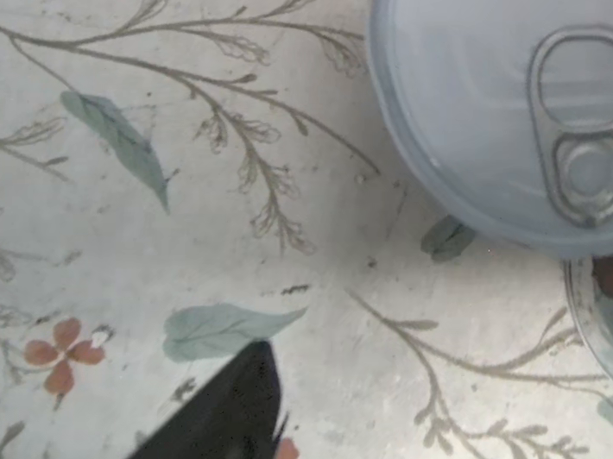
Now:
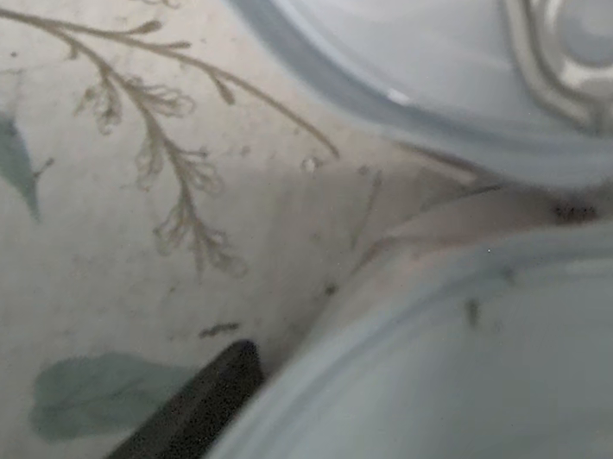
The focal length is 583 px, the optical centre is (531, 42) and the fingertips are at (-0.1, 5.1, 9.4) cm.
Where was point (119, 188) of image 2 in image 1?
[226, 191]
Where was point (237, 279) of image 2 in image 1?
[308, 256]
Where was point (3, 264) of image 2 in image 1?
[143, 241]
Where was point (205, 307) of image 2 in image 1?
[286, 274]
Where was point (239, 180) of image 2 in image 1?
[310, 188]
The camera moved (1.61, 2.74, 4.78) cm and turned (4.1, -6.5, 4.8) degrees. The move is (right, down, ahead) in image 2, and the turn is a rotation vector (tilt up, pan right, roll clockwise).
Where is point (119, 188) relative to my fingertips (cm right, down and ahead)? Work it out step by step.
Same point in image 1: (226, 191)
Lens distortion: small
With the camera's turn undone = (226, 191) rotated by (-4.1, 6.5, -4.8) degrees = (315, 250)
Shift in x = 315 − 119 = 196 px
Pixels from centre = 315 − 531 = -216 px
Depth = (focal length × move right − pixels from centre × move ahead) / shift = (583 × 1.61 − (-216) × 4.78) / 196 = (938.63 − (-1032.48)) / 196 = 1971.11 / 196 = 10.1 cm
Right of the camera = (x − centre x) × depth / focal length = (119 − 531) × 10.1 / 583 = -7.1 cm
Down from the camera = (y − centre y) × depth / focal length = (188 − 42) × 10.1 / 583 = 2.5 cm
Offset = (right, down, depth) − fingertips = (-7.1, 2.5, 10.1) − (-0.1, 5.1, 9.4) = (-7.0, -2.6, 0.7) cm
Would the fingertips close on that exact spot? no
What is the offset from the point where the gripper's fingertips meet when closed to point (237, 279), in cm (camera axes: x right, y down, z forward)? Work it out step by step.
Same point in image 1: (308, 256)
Lens distortion: small
With the camera's turn undone = (308, 256) rotated by (-4.1, 6.5, -4.8) degrees = (396, 312)
Shift in x = 396 − 237 = 159 px
Pixels from centre = 396 − 531 = -135 px
Depth = (focal length × move right − pixels from centre × move ahead) / shift = (583 × 1.61 − (-135) × 4.78) / 159 = (938.63 − (-645.3)) / 159 = 1583.93 / 159 = 10.0 cm
Right of the camera ≈ -5.0 cm
Down from the camera ≈ 3.8 cm
Offset = (right, down, depth) − fingertips = (-5.0, 3.8, 10.0) − (-0.1, 5.1, 9.4) = (-4.9, -1.3, 0.6) cm
Would the fingertips close on that exact spot? maybe
